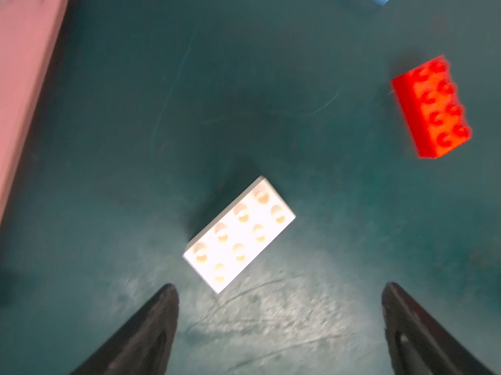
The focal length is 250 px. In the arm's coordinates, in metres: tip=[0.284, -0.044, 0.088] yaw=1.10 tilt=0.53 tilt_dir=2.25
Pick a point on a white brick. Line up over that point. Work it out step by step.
White brick: at (240, 233)
Going straight down, the gripper lands at: (258, 253)
Error right in the picture ≈ -0.011 m
Error up in the picture ≈ 0.012 m
Picture right, in the arm's axes = (cos(yaw), sin(yaw)) = (cos(1.10), sin(1.10)) = (0.454, 0.891)
Picture up, in the arm's axes = (-sin(yaw), cos(yaw)) = (-0.891, 0.454)
Move = error right * picture right + error up * picture up = -0.011 * (0.454, 0.891) + 0.012 * (-0.891, 0.454) = (-0.016, -0.004) m
Target = tip + move = (0.284, -0.044) + (-0.016, -0.004) = (0.268, -0.048) m
Length of the move = sqrt((-0.016)^2 + (-0.004)^2) = 0.016 m
Lined up already (within 0.02 m)? 0.016 < 0.02, so yes
